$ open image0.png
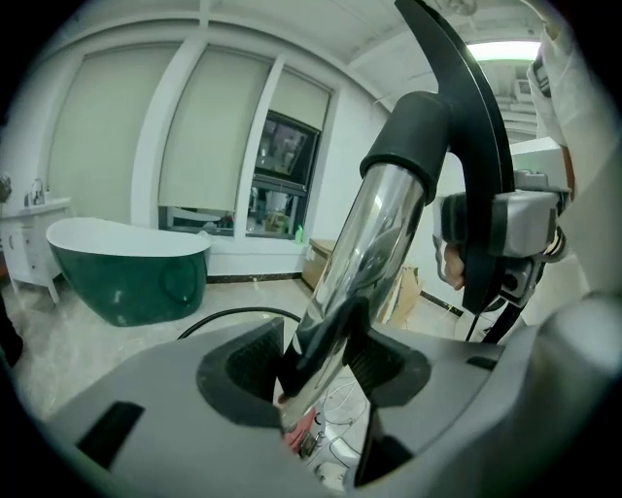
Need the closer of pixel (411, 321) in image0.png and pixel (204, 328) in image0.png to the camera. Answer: Looks like pixel (204, 328) in image0.png.
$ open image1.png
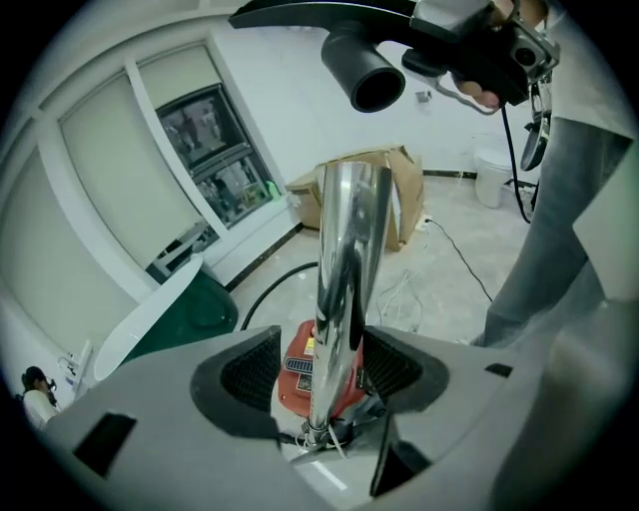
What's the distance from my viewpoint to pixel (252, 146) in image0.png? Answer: I'd estimate 111.9 centimetres.
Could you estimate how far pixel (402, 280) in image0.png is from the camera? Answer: Around 80.5 centimetres.
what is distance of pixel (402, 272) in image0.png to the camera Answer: 79.0 centimetres from the camera.
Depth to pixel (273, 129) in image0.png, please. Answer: The camera is 132.6 centimetres from pixel (273, 129) in image0.png.
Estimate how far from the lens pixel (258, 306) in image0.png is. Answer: Pixel (258, 306) in image0.png sits about 113.7 centimetres away.
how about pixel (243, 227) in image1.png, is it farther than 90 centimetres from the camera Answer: Yes.
